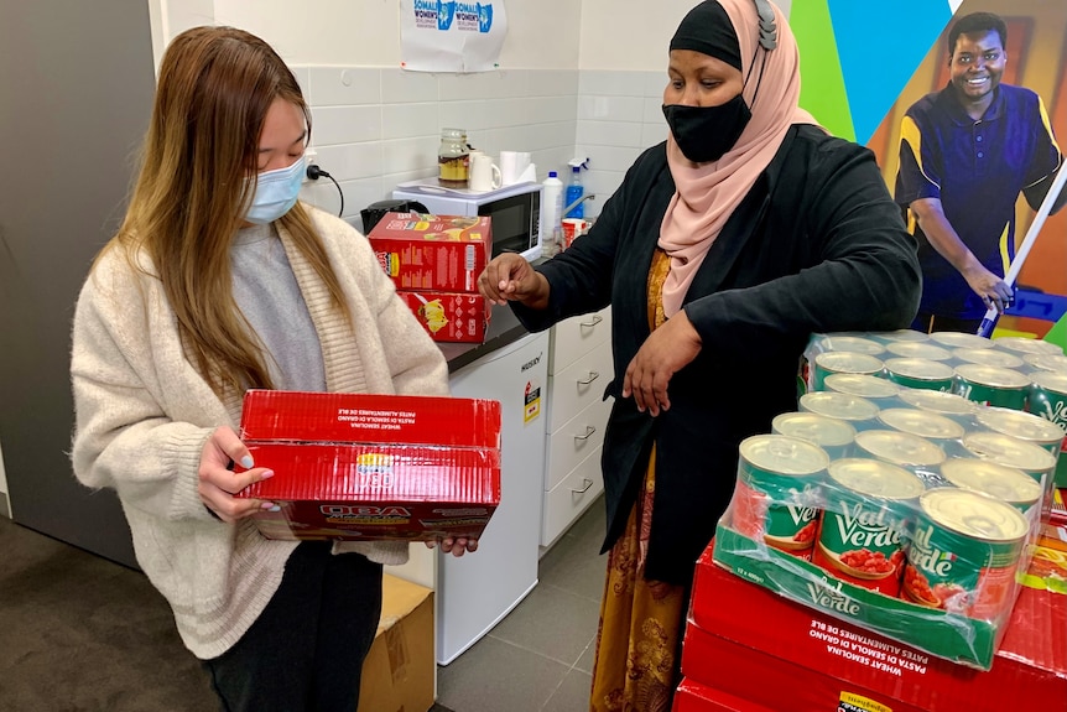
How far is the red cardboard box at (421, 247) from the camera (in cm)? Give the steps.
Edge pixels: (367, 238), (491, 243)
Actual span ≈ 29.7 cm
Apparent span = √((491 - 367)² + (243 - 238)²) = 124 px
Focal length ≈ 800 px
Distance = focal length · actual span / apparent span = 800 · 29.7 / 124 = 191.6 cm
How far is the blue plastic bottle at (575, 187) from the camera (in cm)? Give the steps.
Edge pixels: (574, 166), (574, 218)
Actual span ≈ 22.6 cm
Apparent span = 218 - 166 = 52 px
Distance = focal length · actual span / apparent span = 800 · 22.6 / 52 = 347.7 cm
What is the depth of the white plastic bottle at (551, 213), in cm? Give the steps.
Edge pixels: (552, 170), (550, 256)
Actual span ≈ 32.2 cm
Apparent span = √((552 - 550)² + (256 - 170)²) = 86 px
Distance = focal length · actual span / apparent span = 800 · 32.2 / 86 = 299.5 cm
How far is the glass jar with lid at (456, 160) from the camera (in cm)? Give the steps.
Edge pixels: (456, 128), (451, 184)
Actual span ≈ 17.6 cm
Apparent span = √((456 - 451)² + (184 - 128)²) = 56 px
Distance = focal length · actual span / apparent span = 800 · 17.6 / 56 = 251.4 cm
